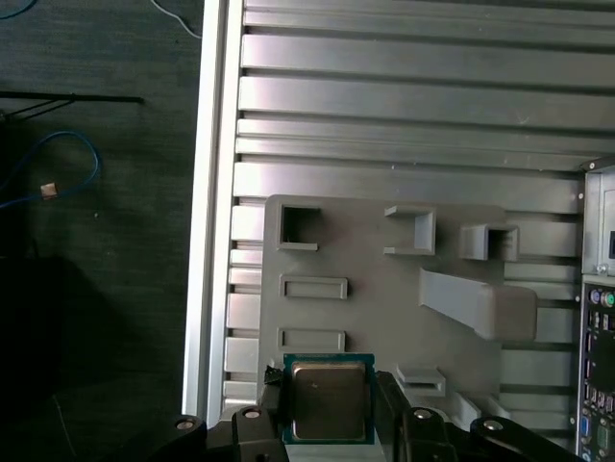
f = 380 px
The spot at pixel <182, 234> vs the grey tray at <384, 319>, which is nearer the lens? Comparing the spot at pixel <182, 234> with the grey tray at <384, 319>, the nearer to the camera is the grey tray at <384, 319>.
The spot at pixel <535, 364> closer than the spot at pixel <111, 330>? Yes
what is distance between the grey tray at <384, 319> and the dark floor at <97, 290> A string stretched from the grey tray at <384, 319> to the dark floor at <97, 290> would measure 1141 mm.
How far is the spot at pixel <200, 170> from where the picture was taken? The spot at pixel <200, 170> is at a depth of 348 mm.
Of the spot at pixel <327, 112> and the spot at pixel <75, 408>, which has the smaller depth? In this photo, of the spot at pixel <327, 112> and the spot at pixel <75, 408>, the one closer to the camera is the spot at pixel <327, 112>.
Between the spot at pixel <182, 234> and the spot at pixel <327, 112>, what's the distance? The 3D distance between the spot at pixel <182, 234> and the spot at pixel <327, 112> comes to 965 mm.
